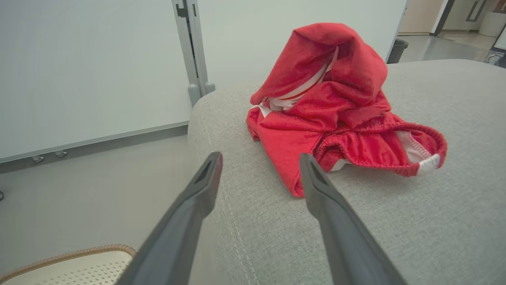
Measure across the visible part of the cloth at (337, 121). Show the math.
Physical size ≈ 13.4 cm
Edges: (276, 170), (380, 87)
Size in pixels = √((380 − 276)² + (170 − 87)²) = 133 px
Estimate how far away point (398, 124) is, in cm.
20.9
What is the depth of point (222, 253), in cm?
21.1
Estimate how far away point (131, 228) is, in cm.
54.8
